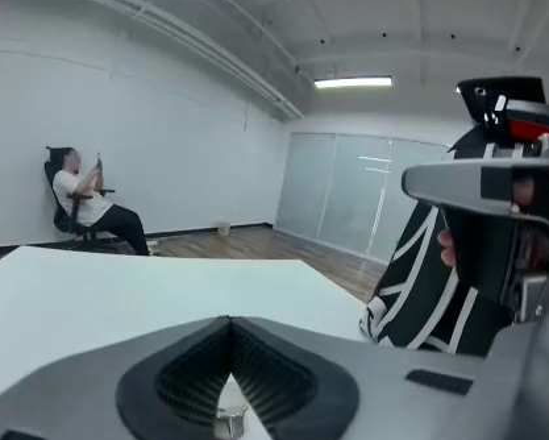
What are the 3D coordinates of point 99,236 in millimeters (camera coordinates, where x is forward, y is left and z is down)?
(1733, 1999, 191)

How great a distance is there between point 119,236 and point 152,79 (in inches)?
78.46

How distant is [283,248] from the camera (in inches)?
133.44

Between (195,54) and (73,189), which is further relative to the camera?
(195,54)

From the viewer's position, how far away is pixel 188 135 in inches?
100.63

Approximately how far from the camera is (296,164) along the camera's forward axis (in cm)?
442.6

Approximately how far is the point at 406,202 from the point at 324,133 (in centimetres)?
206.1

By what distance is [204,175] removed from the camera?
2977 millimetres

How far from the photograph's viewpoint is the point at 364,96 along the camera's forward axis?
3.614 metres

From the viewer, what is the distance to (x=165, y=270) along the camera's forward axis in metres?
0.414

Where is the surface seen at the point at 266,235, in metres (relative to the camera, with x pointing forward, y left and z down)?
(4.018, 0.154, 0.305)

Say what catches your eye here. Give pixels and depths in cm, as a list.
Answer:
- seated person [90, 210]: 125.5 cm

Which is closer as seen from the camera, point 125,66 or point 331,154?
point 125,66

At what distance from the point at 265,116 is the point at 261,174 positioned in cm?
123.0

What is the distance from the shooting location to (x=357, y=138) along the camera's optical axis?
3.734 meters

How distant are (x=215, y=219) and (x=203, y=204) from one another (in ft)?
1.326

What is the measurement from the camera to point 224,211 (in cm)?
354.7

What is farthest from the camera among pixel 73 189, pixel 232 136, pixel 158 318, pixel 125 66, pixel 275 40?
pixel 232 136
